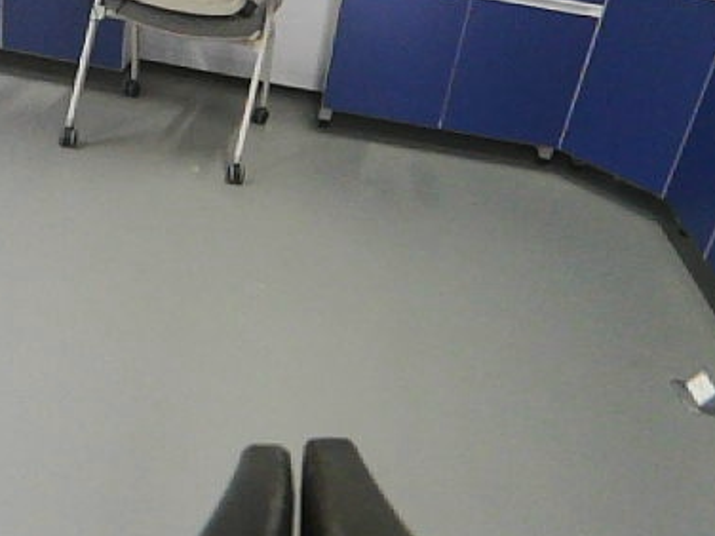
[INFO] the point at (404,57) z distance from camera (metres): 2.93
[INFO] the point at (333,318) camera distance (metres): 2.00
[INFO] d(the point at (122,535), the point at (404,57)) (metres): 1.95
